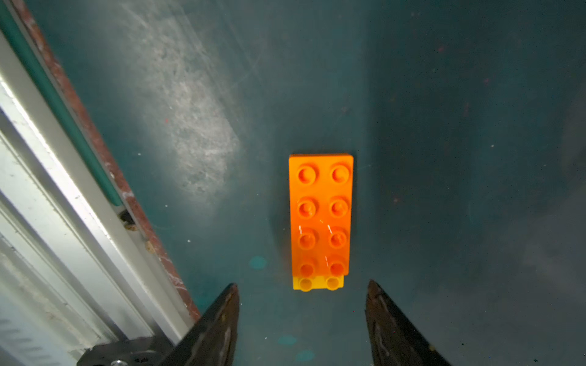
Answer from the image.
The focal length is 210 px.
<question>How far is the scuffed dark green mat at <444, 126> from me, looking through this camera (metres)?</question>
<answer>That's 0.108 metres.</answer>
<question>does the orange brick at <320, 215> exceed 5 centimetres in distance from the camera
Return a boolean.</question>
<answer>true</answer>
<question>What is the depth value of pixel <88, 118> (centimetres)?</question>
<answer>9.9 centimetres, roughly.</answer>
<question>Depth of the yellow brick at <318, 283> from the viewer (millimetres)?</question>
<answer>Maybe 120 millimetres.</answer>
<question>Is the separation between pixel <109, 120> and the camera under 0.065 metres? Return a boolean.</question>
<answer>false</answer>
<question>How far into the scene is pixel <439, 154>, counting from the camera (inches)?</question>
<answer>Approximately 4.5 inches.</answer>
